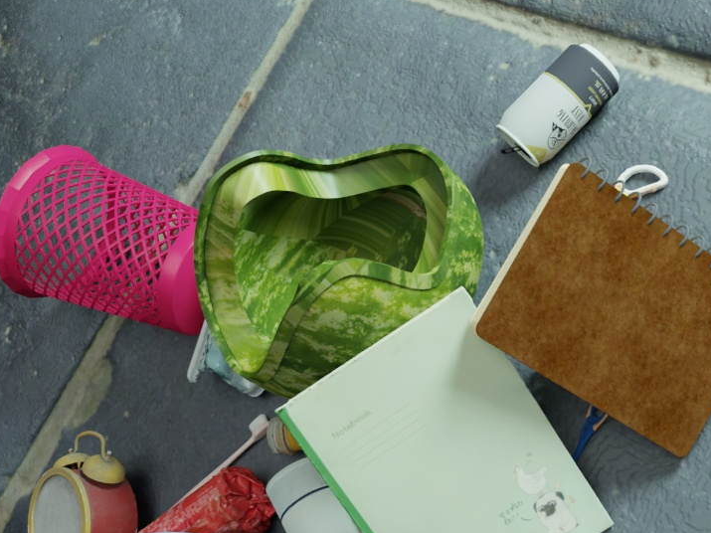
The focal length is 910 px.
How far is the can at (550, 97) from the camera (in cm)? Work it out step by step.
Opposite edges: (603, 55), (505, 152)
Physical size ~ 13.5 cm
Apparent size = sqrt((603 - 505)**2 + (152 - 55)**2) = 138 px
Depth = focal length * physical size / apparent size = 910 * 13.5 / 138 = 89.0 cm
